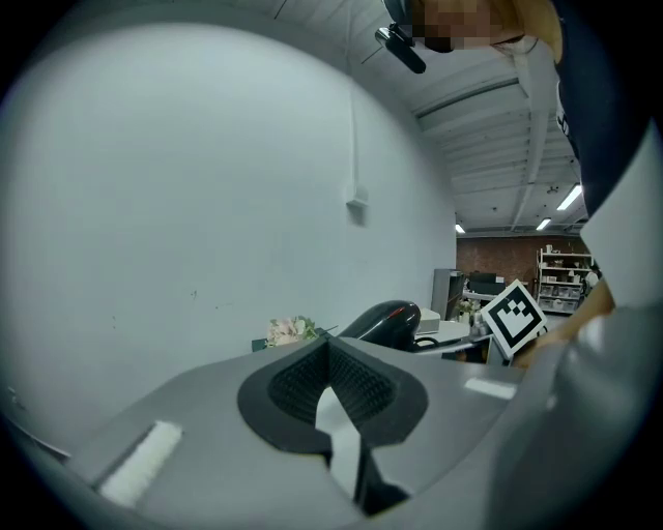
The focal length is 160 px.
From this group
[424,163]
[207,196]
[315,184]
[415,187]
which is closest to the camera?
[207,196]

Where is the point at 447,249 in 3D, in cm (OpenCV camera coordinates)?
(127.1, -15.8, 149.5)

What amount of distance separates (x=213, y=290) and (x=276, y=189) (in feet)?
1.09

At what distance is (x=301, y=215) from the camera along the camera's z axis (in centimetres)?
48.5

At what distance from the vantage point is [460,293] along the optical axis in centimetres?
138.1

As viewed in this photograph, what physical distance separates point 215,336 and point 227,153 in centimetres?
50.5

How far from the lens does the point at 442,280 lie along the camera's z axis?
1.14 meters

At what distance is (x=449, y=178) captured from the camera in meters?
1.71

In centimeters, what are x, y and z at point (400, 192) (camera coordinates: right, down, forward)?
(41.3, -43.7, 84.9)

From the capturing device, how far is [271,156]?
41.2cm

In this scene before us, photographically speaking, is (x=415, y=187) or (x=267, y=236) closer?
(x=267, y=236)

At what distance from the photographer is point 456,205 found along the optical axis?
3301 mm

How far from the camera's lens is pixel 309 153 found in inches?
19.16

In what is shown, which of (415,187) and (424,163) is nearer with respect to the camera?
(415,187)

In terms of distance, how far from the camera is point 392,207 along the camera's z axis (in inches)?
31.16

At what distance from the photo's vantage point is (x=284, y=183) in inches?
17.42

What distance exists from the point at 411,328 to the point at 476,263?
7364 millimetres

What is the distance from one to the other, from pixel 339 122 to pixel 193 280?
0.82 m

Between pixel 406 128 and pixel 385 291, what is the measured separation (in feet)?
4.29

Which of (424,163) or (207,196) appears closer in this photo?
(207,196)

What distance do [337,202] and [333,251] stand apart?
0.616 ft

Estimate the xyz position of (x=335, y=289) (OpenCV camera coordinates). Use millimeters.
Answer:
(12, 94, 577)

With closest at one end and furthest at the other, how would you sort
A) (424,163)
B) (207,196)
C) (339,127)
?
(207,196), (339,127), (424,163)
